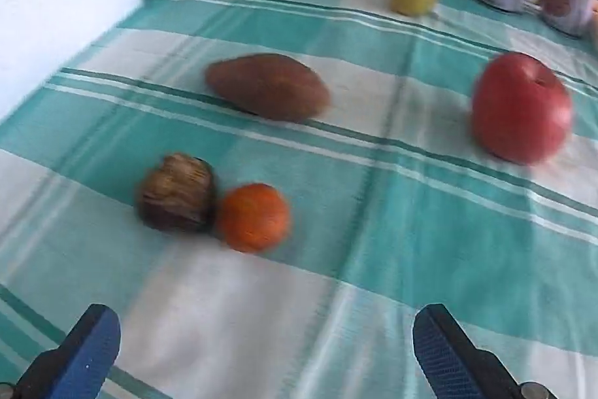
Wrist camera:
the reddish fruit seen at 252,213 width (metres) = 0.03
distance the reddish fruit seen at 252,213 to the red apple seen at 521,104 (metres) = 0.16
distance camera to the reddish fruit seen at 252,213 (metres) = 0.17
